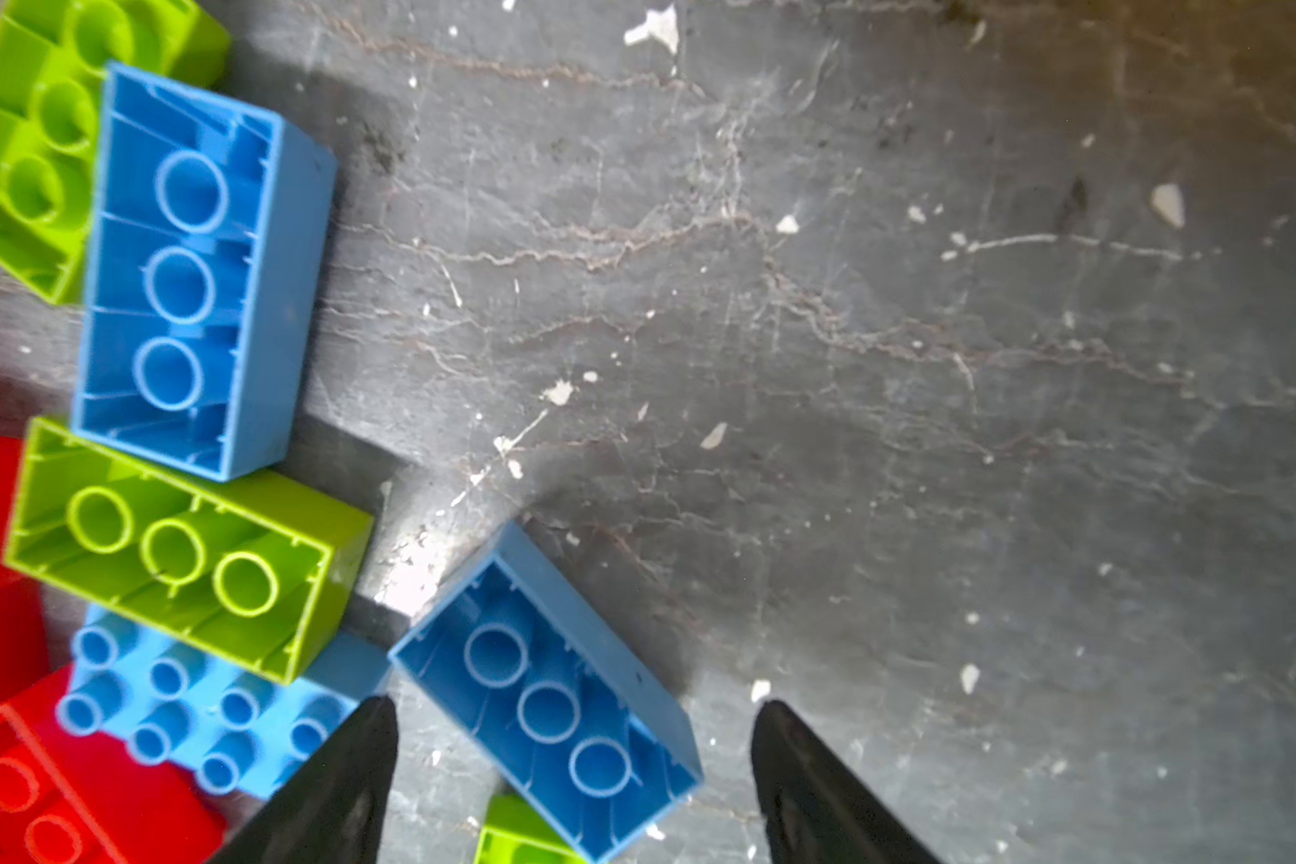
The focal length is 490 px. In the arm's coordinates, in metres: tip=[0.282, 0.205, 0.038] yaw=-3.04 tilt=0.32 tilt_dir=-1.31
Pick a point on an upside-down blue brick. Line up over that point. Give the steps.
Upside-down blue brick: at (543, 686)
Where the gripper would land: (573, 687)
Offset right in the picture ≈ -0.006 m
Offset up in the picture ≈ -0.002 m
Picture right, in the arm's axes = (cos(yaw), sin(yaw)) = (cos(-3.04), sin(-3.04)) = (-0.995, -0.101)
Picture up, in the arm's axes = (-sin(yaw), cos(yaw)) = (0.101, -0.995)
Move = offset right · picture right + offset up · picture up = -0.006 · (-0.995, -0.101) + (-0.002) · (0.101, -0.995) = (0.006, 0.003) m
Target = tip + move = (0.282, 0.205) + (0.006, 0.003) = (0.288, 0.208) m
Length of the move = √(0.006² + 0.003²) = 0.007 m
Lined up to begin with (within 0.02 m)? 0.007 < 0.02, so yes
